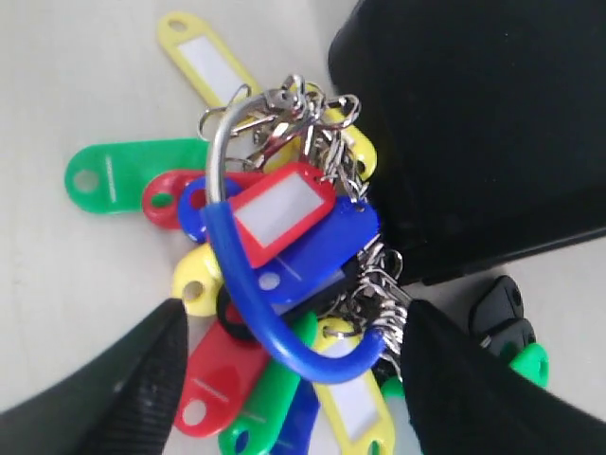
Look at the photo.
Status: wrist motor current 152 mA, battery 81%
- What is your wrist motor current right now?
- It is 152 mA.
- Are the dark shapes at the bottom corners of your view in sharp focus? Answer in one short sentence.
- No, the dark shapes at the bottom corners are blurry.
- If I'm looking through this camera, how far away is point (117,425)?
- Somewhere near 7.2 cm.
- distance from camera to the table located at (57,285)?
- Depth: 13.0 cm.
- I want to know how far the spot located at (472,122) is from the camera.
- Its depth is about 14.1 cm.
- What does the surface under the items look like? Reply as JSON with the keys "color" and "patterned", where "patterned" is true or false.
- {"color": "off-white", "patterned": false}
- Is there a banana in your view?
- No, there is no banana in view.
